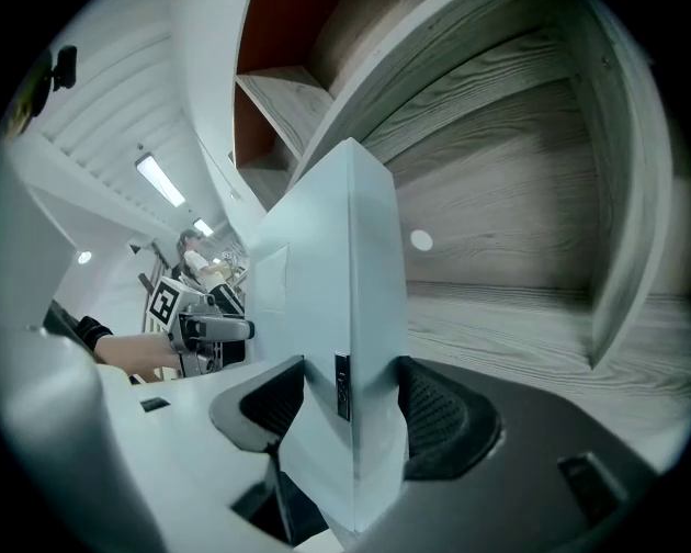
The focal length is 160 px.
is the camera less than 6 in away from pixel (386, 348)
yes

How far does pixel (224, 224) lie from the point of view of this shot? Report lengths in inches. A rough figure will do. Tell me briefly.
From the lens, pixel (224, 224) is about 141 in away.

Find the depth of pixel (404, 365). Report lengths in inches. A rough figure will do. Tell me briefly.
The z-distance from the camera to pixel (404, 365) is 3 in.

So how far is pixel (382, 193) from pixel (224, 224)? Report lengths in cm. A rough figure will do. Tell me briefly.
The real-world distance between pixel (382, 193) and pixel (224, 224) is approximately 482 cm.

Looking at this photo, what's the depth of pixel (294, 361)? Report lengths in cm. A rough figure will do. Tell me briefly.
From the lens, pixel (294, 361) is about 9 cm away.

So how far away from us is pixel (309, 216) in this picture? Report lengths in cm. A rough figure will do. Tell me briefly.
From the lens, pixel (309, 216) is about 10 cm away.

